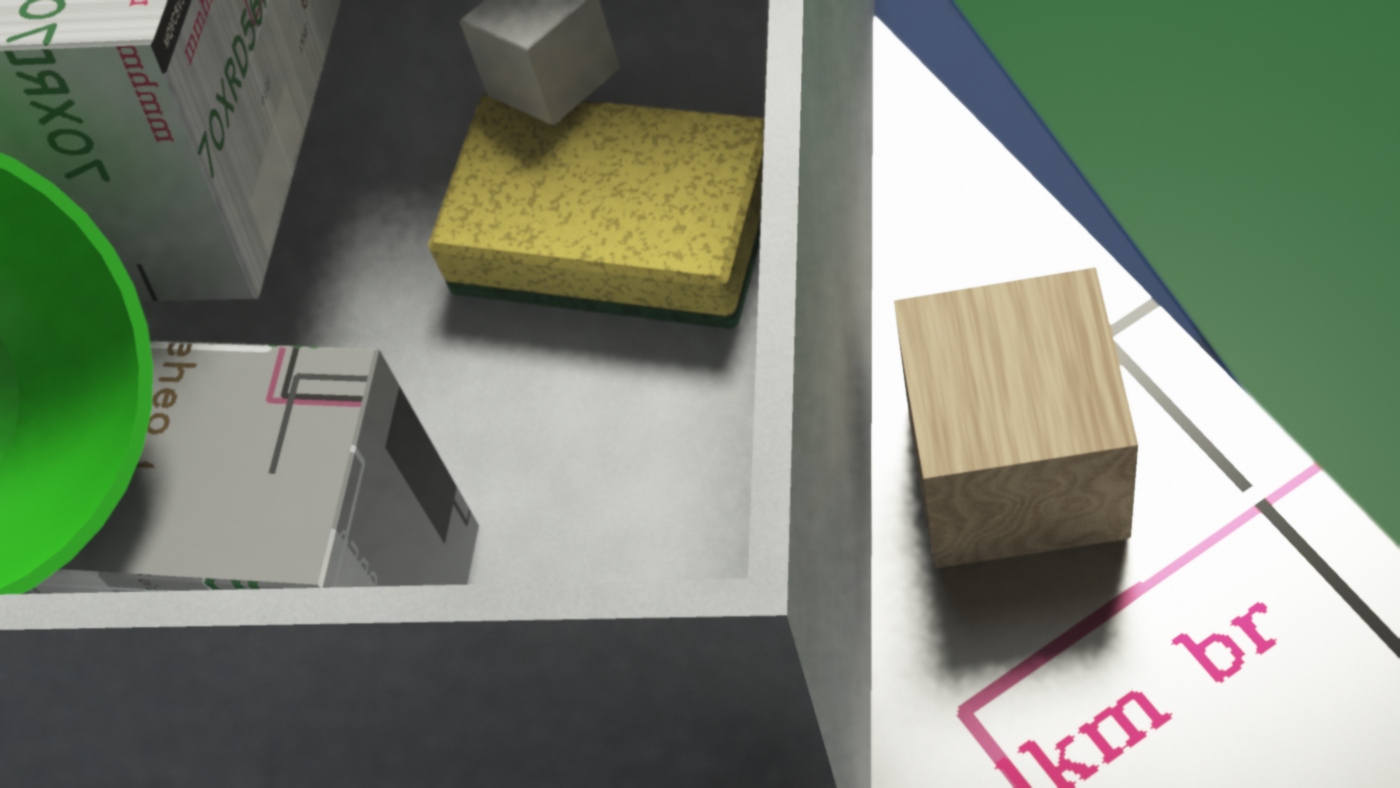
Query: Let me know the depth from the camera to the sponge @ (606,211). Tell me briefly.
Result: Depth: 21.3 inches.
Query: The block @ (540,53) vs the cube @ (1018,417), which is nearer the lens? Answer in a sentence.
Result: The cube is closer.
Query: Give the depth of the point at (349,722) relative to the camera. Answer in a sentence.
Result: It's about 14.6 inches away.
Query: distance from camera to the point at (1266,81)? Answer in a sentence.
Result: The camera is 62.4 inches from the point at (1266,81).
